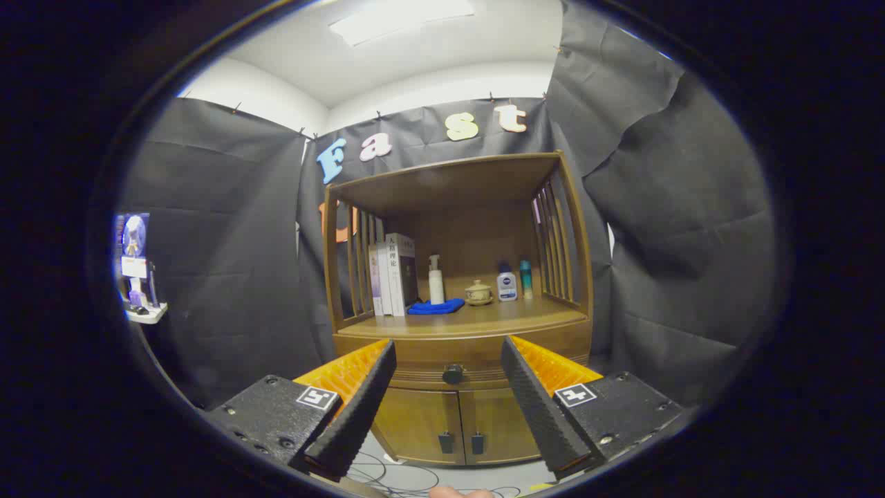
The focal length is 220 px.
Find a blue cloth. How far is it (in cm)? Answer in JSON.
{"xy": [422, 308], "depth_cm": 61.6}
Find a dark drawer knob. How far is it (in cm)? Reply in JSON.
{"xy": [453, 374], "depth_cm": 33.0}
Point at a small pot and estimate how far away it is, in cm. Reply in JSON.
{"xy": [478, 291], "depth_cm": 65.3}
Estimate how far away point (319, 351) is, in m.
1.086
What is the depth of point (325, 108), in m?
1.548
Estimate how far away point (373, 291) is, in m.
0.624
